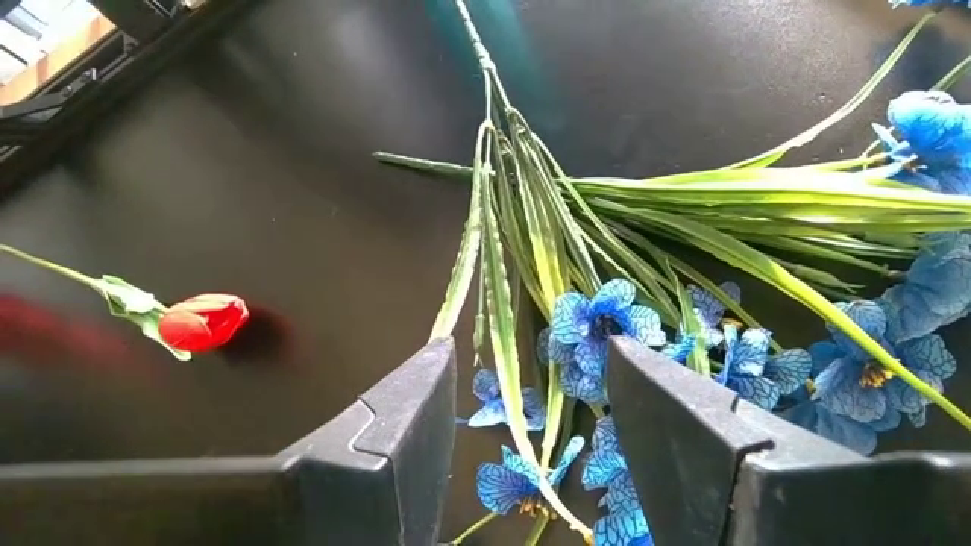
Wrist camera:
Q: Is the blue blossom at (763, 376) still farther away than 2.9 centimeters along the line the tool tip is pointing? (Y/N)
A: Y
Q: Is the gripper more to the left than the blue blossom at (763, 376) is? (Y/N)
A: Y
